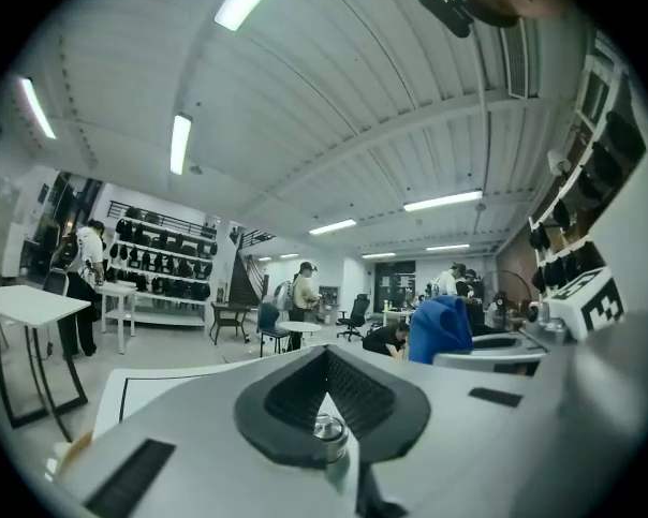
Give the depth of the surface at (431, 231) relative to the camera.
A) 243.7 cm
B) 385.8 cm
B
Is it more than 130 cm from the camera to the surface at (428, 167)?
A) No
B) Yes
B
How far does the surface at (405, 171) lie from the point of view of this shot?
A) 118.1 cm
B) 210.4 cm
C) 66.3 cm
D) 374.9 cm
B
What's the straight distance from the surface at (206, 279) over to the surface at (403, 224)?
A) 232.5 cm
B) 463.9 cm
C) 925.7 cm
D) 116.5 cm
B
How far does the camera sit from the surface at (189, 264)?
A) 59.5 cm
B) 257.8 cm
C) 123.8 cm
B
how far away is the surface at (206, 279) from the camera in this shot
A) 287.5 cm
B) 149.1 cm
A
